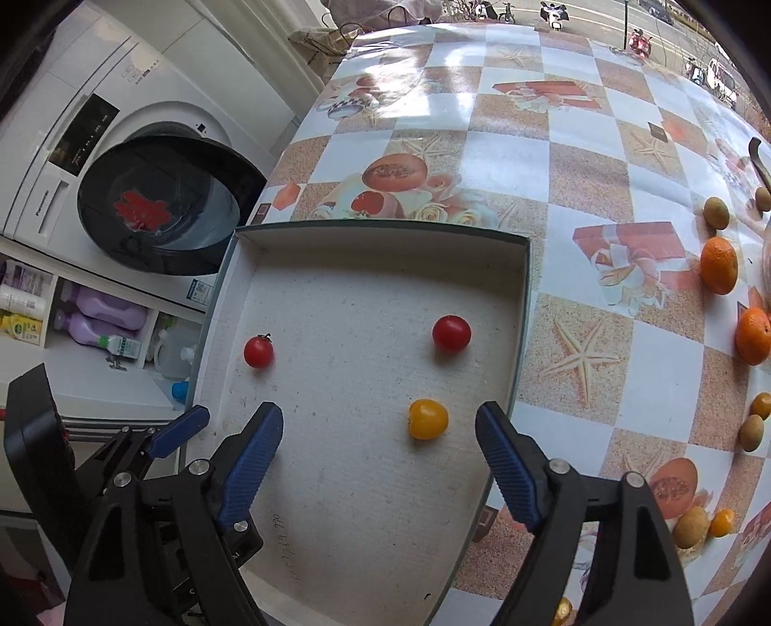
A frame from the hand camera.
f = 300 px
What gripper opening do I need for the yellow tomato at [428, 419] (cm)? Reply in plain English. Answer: The yellow tomato at [428, 419] has a width of 2.0 centimeters.
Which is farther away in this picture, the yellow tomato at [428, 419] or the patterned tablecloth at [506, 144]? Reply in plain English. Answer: Of the yellow tomato at [428, 419] and the patterned tablecloth at [506, 144], the more distant from the viewpoint is the patterned tablecloth.
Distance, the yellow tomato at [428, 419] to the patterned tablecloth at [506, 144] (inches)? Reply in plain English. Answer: In the real scene, the yellow tomato at [428, 419] and the patterned tablecloth at [506, 144] are separated by 7.9 inches, point to point.
